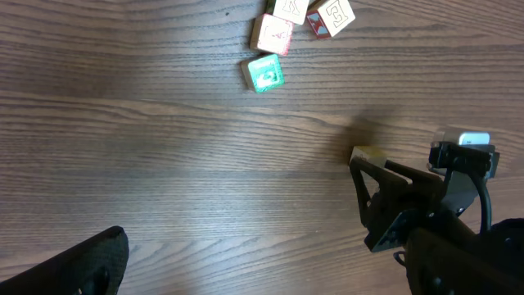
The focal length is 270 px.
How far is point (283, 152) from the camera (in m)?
0.312
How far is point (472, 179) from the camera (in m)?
0.210
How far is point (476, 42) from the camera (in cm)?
34.1
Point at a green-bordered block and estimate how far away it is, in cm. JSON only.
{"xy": [260, 70], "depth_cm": 24.4}
